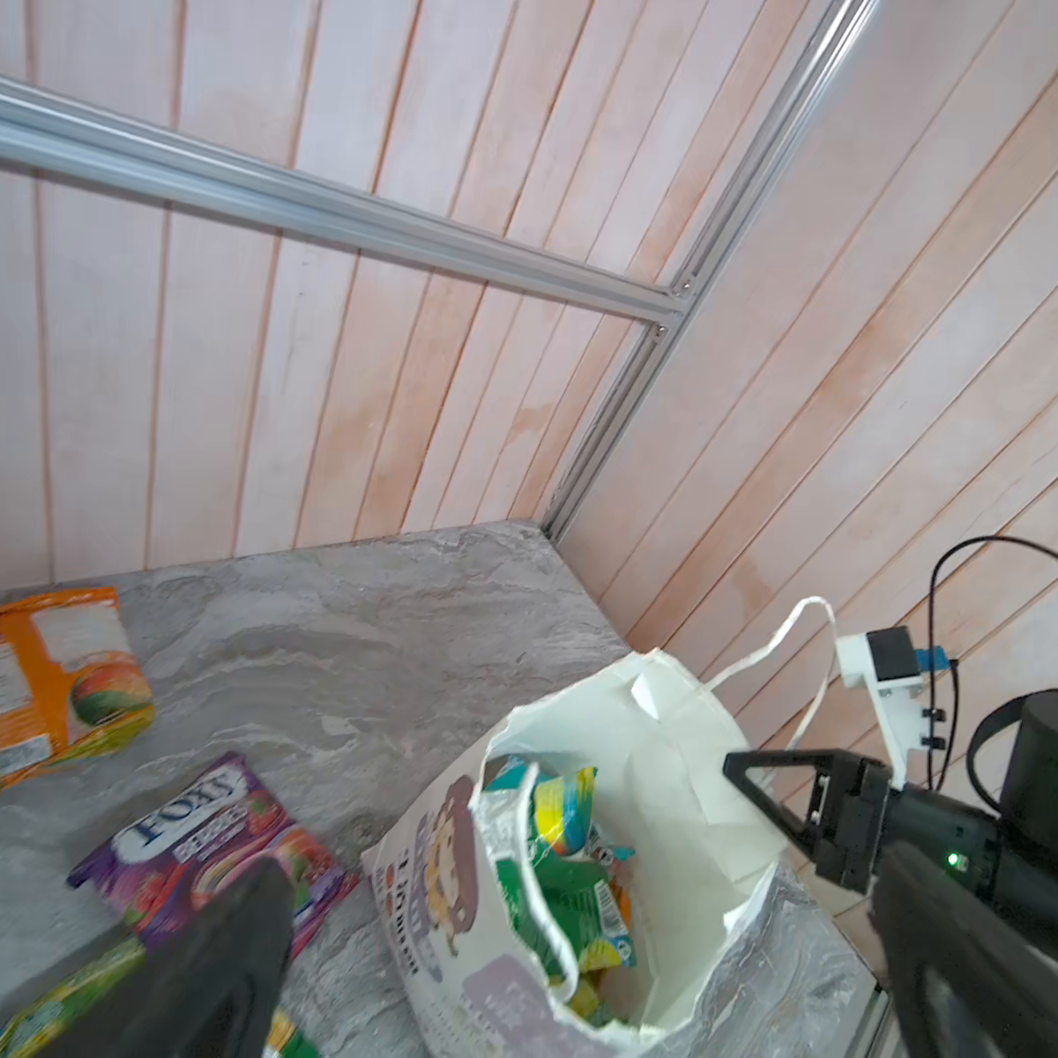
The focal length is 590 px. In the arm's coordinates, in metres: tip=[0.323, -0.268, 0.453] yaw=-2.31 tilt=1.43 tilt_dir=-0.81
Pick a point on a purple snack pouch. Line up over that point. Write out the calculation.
Purple snack pouch: pixel (189, 846)
Where the gripper would land: below the picture
Error right in the picture: about -0.108 m
Error up in the picture: about 0.168 m
Picture right, in the arm's axes = (cos(yaw), sin(yaw)) = (cos(-2.31), sin(-2.31)) = (-0.674, -0.739)
Picture up, in the arm's axes = (-sin(yaw), cos(yaw)) = (0.739, -0.674)
Move = error right * picture right + error up * picture up = -0.108 * (-0.674, -0.739) + 0.168 * (0.739, -0.674) = (0.197, -0.033) m
New position = tip + move = (0.323, -0.268) + (0.197, -0.033) = (0.520, -0.301) m
Length of the move = sqrt(0.197^2 + (-0.033)^2) = 0.200 m
Lined up already (within 0.02 m)? 0.200 >= 0.02, so no
